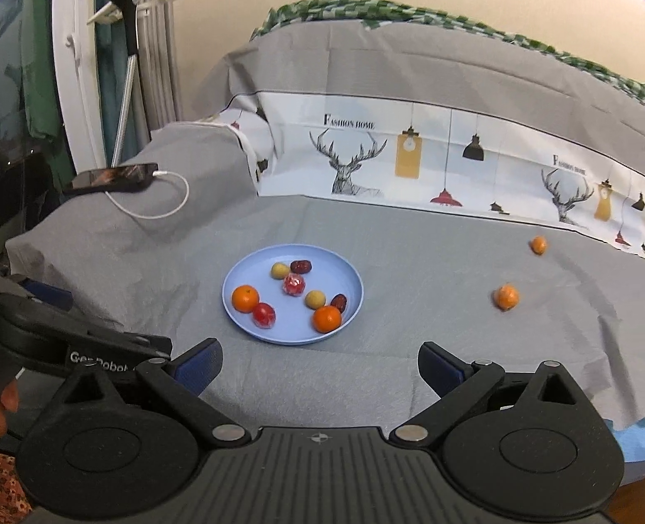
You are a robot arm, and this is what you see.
> depth from camera for point (529, 220)
Use a full sentence.
Point (529, 220) has a depth from the camera of 627 millimetres.
> Find out if point (499, 94) is farther than 300 millimetres from the camera
Yes.
> Give the pixel coordinates of a grey sheet.
(407, 365)
> At which pixel can you see the blue plate, and how far away, in millimetres?
(240, 311), 411 millimetres
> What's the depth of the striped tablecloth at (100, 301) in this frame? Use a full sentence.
I'd need a view that shows the striped tablecloth, and this one doesn't.
